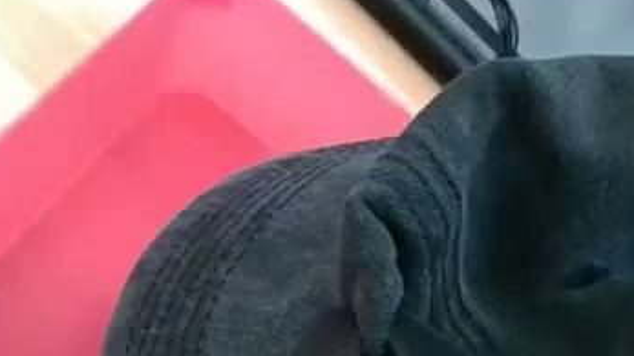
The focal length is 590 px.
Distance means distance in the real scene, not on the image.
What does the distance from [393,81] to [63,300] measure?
7.59 inches

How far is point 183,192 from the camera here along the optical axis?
0.794 feet

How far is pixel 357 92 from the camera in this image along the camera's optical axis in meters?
0.220

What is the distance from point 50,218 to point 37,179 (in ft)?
0.051

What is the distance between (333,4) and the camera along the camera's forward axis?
0.316m

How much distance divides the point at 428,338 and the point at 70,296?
0.534 feet

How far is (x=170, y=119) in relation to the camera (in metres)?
0.250

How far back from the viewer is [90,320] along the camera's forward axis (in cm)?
20.8

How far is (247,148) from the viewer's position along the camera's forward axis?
0.852 feet

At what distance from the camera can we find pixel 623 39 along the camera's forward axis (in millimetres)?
1768

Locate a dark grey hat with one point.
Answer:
(576, 236)

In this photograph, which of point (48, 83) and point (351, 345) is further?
point (48, 83)

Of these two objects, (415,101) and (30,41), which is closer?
(30,41)

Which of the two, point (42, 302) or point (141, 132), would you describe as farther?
point (141, 132)

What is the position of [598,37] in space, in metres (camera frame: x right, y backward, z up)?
(0.794, -1.715, 0.395)

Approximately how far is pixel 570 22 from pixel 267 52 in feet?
5.482

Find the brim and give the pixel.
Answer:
(211, 291)

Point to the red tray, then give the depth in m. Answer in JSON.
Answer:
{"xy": [30, 344], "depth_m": 0.197}

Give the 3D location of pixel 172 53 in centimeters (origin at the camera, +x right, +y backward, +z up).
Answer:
(-5.7, -23.6, 4.9)

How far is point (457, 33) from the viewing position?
32.1 centimetres
